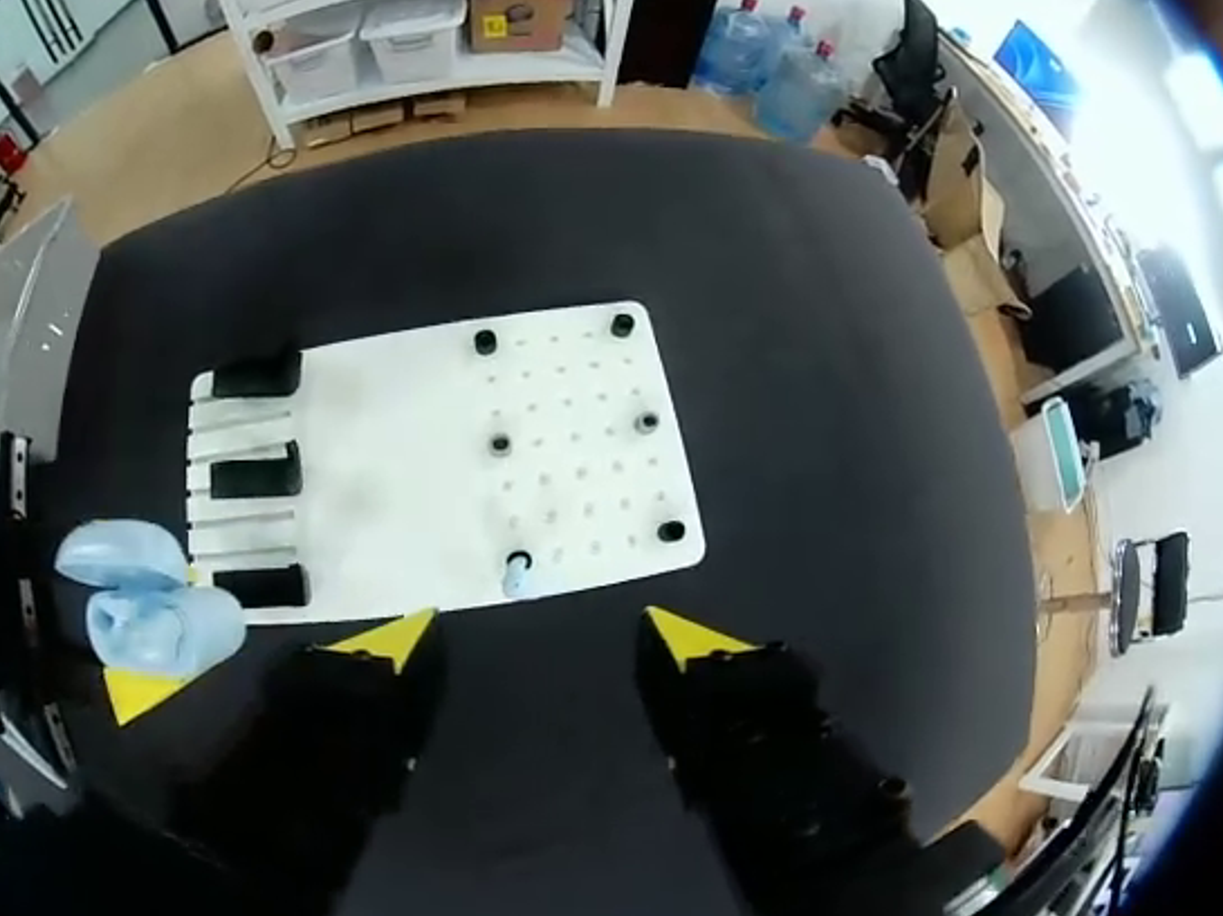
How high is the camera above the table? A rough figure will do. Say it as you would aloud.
Ten inches
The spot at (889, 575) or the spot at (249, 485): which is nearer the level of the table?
The spot at (889, 575)
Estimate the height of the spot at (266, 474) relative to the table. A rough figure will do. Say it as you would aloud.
One inch
